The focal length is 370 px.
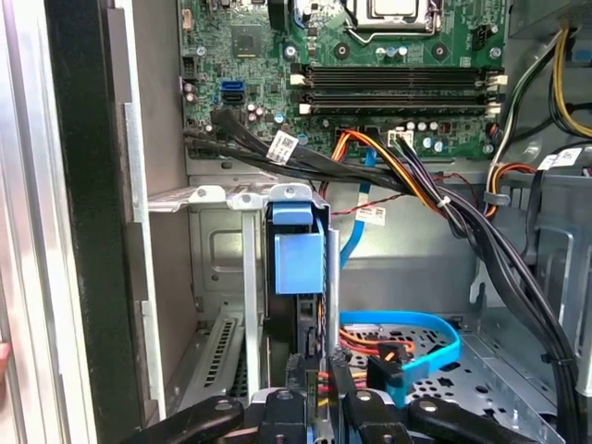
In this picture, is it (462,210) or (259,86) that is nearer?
(462,210)

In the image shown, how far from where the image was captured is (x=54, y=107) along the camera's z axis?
0.13 m

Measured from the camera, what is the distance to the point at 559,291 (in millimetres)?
240

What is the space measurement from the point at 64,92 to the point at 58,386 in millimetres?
319

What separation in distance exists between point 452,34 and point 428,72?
0.04m

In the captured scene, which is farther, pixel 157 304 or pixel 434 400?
pixel 157 304

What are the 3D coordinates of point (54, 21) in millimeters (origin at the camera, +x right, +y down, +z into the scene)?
(-81, -69, 122)

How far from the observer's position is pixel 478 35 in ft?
0.88

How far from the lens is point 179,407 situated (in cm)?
19.6

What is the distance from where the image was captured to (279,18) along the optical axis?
227mm

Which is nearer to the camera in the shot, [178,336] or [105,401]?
[105,401]

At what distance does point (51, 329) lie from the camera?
1.069 feet

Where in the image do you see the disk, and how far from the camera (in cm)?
(297, 263), 15.7 cm

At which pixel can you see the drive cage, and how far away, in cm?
(230, 200), 15.1 cm

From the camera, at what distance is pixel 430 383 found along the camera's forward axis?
248 millimetres

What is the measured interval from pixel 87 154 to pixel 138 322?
6.8 cm

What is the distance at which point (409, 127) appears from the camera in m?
0.28

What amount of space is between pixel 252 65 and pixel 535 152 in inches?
9.50

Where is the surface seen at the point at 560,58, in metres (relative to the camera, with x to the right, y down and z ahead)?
(0.192, -0.122, 0.263)
